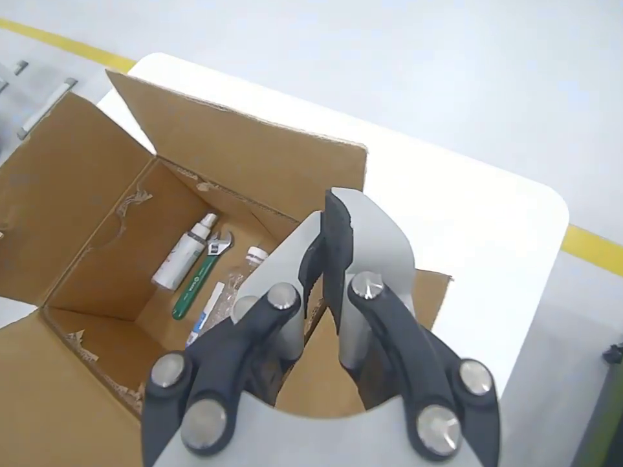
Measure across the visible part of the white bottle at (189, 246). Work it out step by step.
Actual size ≈ 13.4 cm
Opposite edges: (161, 287), (213, 213)
Size in the image = sqrt((213 - 161)^2 + (287 - 213)^2) = 90 px
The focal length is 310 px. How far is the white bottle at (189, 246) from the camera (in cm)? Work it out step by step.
Distance = focal length * actual size / size in the image = 310 * 13.4 / 90 = 46.2 cm
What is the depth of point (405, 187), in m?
0.493
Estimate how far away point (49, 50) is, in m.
2.048
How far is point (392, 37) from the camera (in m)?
1.480
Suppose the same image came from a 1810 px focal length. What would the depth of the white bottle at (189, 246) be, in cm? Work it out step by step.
Distance = focal length * actual size / size in the image = 1810 * 13.4 / 90 = 269.5 cm
